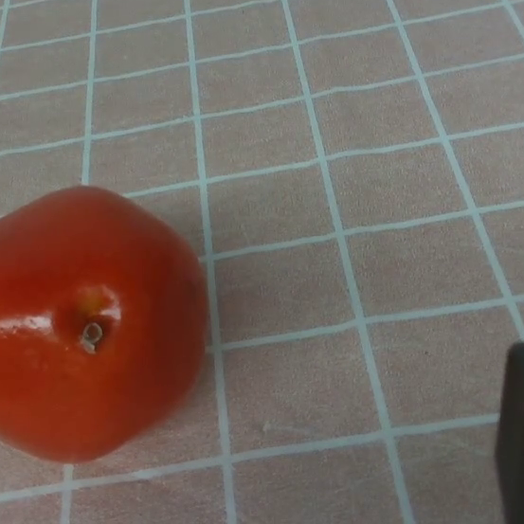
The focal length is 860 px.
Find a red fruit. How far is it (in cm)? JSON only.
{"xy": [71, 299], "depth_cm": 22.0}
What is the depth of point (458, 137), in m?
0.338
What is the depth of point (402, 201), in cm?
31.9
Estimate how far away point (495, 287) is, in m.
0.286
